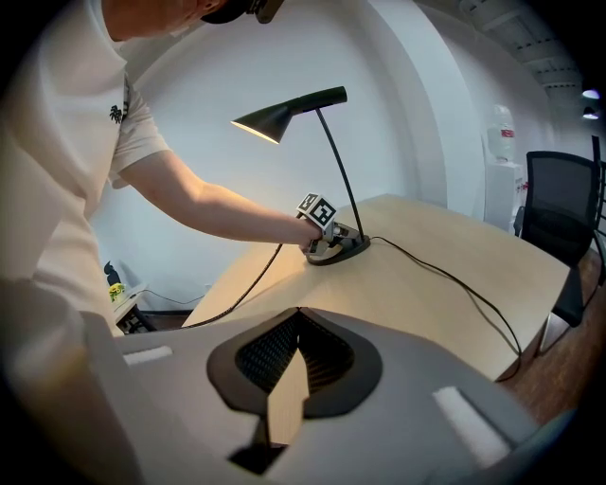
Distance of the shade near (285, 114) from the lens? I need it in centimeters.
Roughly 28.5 cm
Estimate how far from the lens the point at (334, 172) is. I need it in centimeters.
Roughly 83.7 cm
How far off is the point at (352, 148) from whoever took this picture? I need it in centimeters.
Roughly 77.7 cm
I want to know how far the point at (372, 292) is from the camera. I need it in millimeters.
Roughly 276 mm
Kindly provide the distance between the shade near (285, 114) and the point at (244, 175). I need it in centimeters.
Roughly 65.2 cm
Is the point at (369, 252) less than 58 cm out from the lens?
Yes
